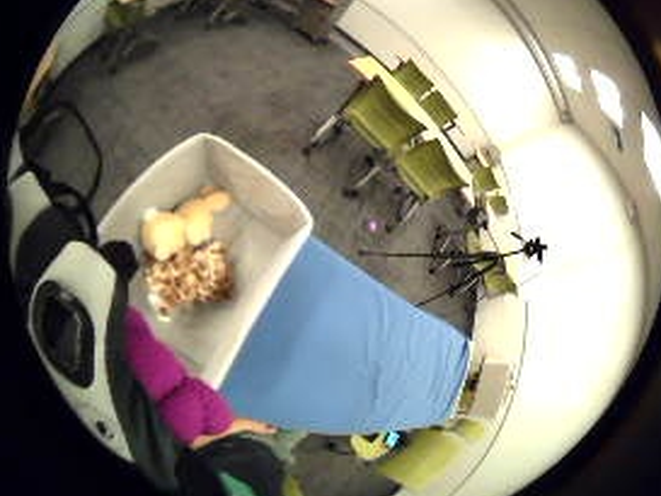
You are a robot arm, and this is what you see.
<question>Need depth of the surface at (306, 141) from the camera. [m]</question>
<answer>1.182 m</answer>
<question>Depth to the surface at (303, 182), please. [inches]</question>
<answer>43.7 in</answer>
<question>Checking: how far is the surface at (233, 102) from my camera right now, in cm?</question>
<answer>97.5 cm</answer>
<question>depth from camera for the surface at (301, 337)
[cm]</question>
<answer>33.7 cm</answer>
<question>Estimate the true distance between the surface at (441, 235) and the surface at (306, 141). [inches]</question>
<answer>57.5 in</answer>
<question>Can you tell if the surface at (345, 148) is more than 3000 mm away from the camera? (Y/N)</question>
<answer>N</answer>
